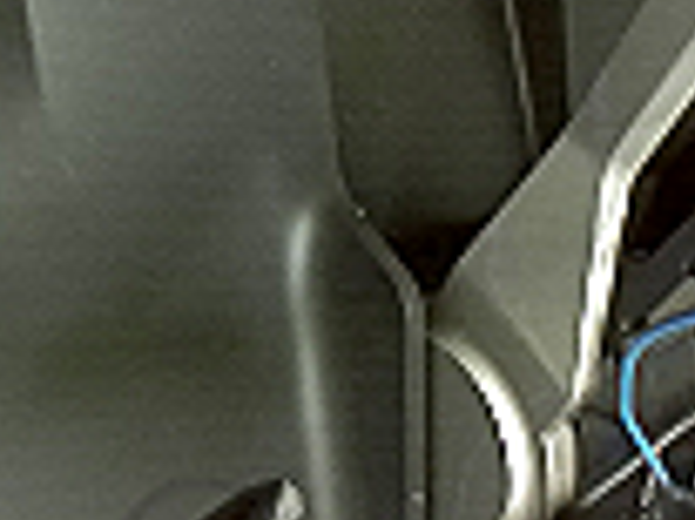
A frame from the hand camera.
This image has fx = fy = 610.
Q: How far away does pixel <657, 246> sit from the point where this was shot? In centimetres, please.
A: 22 cm or so.
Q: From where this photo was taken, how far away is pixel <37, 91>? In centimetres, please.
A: It's roughly 21 cm from the lens.
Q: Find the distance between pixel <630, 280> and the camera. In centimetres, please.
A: Maybe 22 cm.
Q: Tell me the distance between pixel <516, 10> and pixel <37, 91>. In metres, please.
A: 0.31 m
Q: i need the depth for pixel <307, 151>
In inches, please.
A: 11 in or so.
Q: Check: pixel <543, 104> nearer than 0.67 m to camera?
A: yep
